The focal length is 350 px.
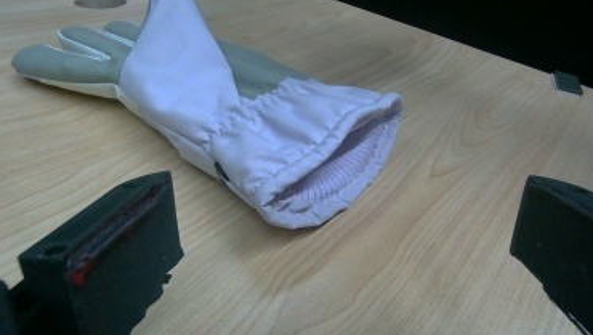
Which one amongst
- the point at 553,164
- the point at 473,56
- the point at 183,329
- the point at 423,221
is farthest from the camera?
the point at 473,56

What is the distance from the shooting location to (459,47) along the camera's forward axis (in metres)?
0.37

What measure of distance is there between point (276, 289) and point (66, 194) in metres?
0.11

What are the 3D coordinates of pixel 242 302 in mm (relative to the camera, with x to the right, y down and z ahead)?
(-20, 51, 132)

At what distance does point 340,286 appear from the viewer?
5.52 inches

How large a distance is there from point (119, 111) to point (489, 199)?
229 millimetres

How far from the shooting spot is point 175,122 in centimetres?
17.8

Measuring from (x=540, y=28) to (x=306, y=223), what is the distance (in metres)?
0.39

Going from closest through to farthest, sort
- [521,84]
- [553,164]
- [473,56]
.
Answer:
[553,164]
[521,84]
[473,56]

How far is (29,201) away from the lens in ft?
0.54

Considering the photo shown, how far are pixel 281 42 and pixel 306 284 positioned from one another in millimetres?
260

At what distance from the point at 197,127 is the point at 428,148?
14.4cm

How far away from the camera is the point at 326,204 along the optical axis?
0.549 feet

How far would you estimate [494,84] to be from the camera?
0.31 m

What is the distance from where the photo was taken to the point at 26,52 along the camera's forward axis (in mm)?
233

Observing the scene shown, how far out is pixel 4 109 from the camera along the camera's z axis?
0.713 feet

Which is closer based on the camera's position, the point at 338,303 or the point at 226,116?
the point at 338,303

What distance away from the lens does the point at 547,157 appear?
225mm

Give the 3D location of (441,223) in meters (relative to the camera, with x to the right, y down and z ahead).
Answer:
(0.073, 0.028, 0.172)

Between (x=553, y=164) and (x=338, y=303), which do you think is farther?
(x=553, y=164)

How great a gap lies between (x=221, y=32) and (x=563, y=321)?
341mm

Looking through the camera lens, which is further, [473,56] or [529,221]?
[473,56]

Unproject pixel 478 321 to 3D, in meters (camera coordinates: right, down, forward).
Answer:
(0.072, 0.061, 0.132)
